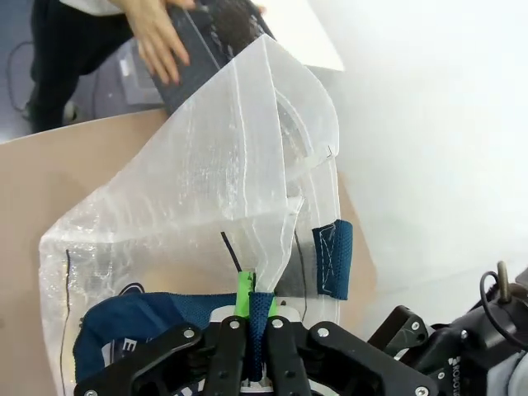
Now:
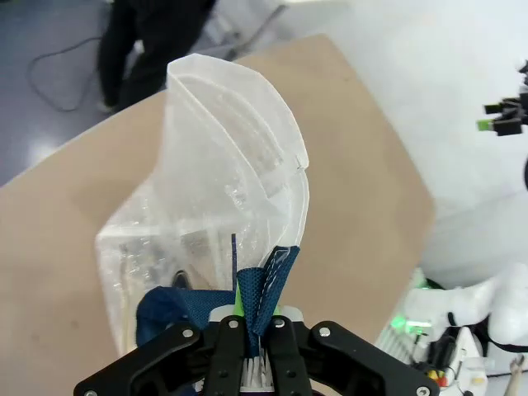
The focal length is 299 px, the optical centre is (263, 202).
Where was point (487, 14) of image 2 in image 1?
[457, 101]
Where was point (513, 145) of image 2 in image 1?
[460, 227]
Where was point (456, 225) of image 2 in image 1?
[393, 299]
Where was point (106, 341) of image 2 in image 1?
[33, 352]
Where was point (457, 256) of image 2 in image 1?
hidden
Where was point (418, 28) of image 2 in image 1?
[387, 107]
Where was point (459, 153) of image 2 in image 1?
[405, 230]
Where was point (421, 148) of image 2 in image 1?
[368, 222]
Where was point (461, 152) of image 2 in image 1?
[407, 229]
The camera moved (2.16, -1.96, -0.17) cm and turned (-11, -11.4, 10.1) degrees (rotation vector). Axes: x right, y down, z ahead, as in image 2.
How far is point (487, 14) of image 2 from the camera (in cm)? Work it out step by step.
Same point in image 1: (457, 101)
Lens distortion: too large to triangulate
Depth ≈ 65.7 cm
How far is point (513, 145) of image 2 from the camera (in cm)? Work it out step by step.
Same point in image 1: (460, 227)
Lens distortion: too large to triangulate
Depth ≈ 82.3 cm
